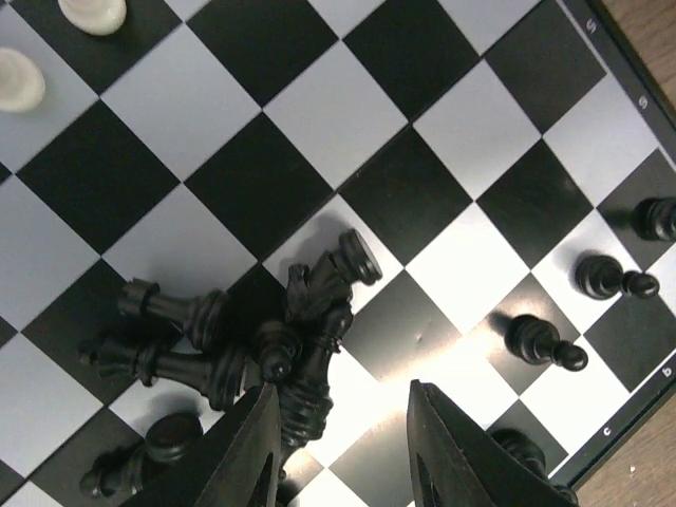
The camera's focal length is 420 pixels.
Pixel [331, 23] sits 0.12 metres from the camera.
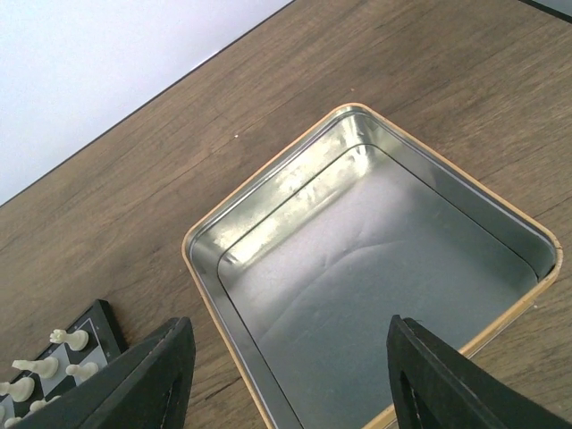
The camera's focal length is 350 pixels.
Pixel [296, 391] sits 0.24 metres from the camera.
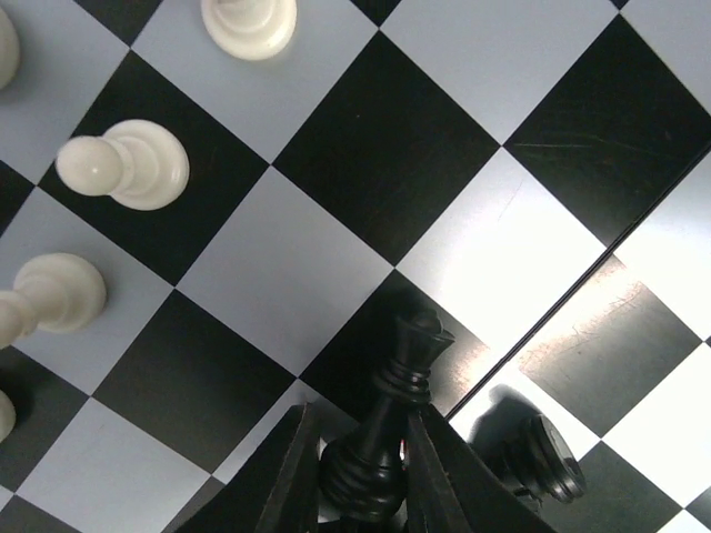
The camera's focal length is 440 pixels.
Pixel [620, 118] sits 0.08 metres from the camera.
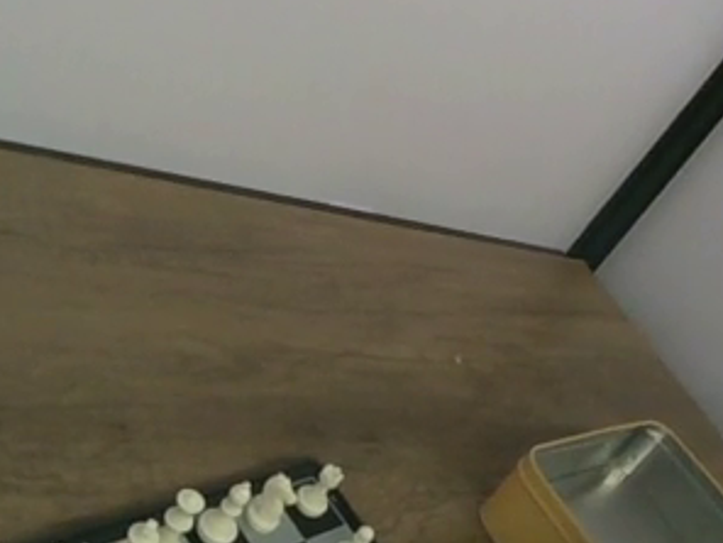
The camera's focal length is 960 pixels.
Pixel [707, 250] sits 0.99 metres from the camera.
